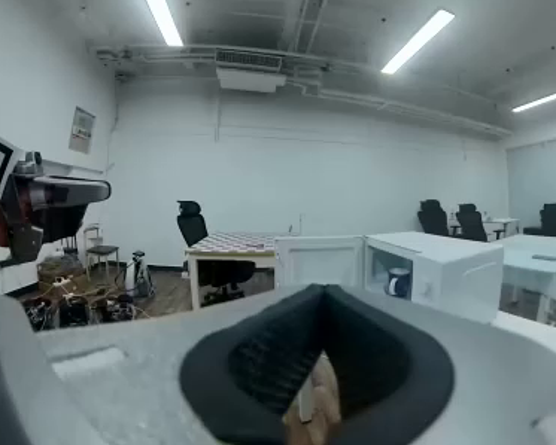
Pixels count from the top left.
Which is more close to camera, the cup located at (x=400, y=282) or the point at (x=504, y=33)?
Of the cup located at (x=400, y=282) and the point at (x=504, y=33), the camera is closer to the cup located at (x=400, y=282).
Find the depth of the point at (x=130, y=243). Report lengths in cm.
From the viewpoint of this photo, the point at (x=130, y=243) is 365.5 cm away.
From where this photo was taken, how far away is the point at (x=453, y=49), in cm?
The distance between the lens and the point at (x=453, y=49) is 237.2 cm.
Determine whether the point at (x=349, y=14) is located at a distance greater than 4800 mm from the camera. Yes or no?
no
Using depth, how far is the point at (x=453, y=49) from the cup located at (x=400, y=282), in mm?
The actual distance between the point at (x=453, y=49) and the cup located at (x=400, y=282) is close to 4348 mm.
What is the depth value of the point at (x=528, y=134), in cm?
The distance between the lens and the point at (x=528, y=134) is 300.4 cm.
